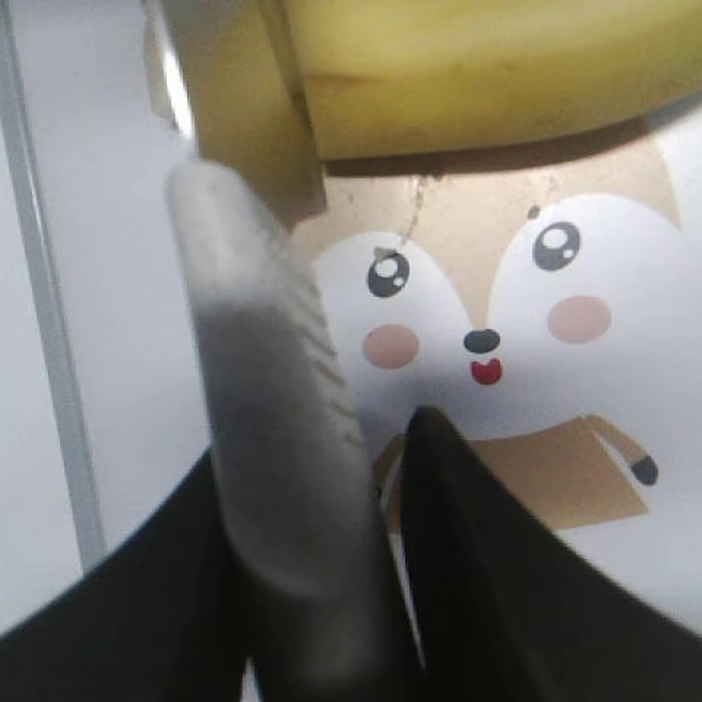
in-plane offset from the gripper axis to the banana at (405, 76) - 0.5 in right / 2.3 in up.
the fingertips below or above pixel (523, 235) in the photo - Below.
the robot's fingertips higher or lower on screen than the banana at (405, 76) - Lower.
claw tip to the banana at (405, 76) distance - 2.9 in.
